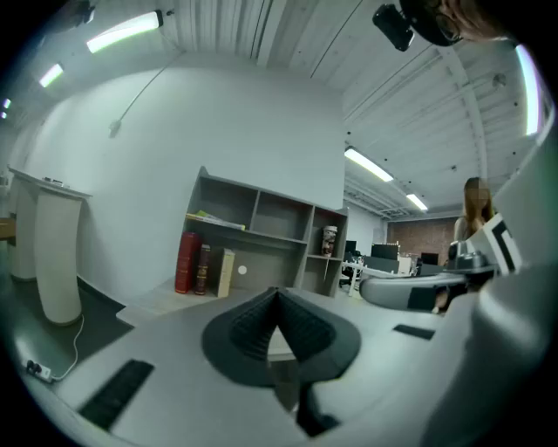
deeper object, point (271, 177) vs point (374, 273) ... point (374, 273)
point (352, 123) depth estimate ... 155.9cm
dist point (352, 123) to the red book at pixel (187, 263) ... 250.7cm
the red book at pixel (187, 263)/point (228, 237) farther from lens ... point (228, 237)
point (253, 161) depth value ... 76.5cm
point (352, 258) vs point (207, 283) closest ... point (207, 283)
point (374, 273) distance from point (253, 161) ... 291.9cm
